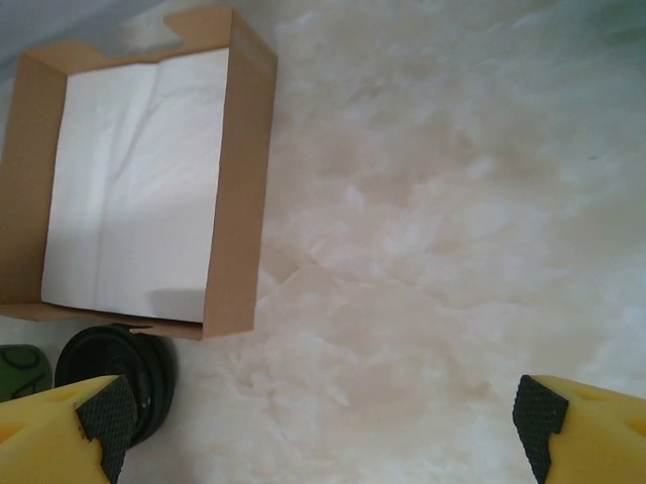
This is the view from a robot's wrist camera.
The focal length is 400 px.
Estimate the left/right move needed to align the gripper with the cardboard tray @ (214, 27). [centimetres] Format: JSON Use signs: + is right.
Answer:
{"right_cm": -7.4}
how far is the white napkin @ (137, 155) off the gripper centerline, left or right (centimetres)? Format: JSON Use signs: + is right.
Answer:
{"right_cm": -14.6}
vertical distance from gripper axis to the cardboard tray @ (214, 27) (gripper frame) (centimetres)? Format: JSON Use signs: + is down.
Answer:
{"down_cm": -9.0}
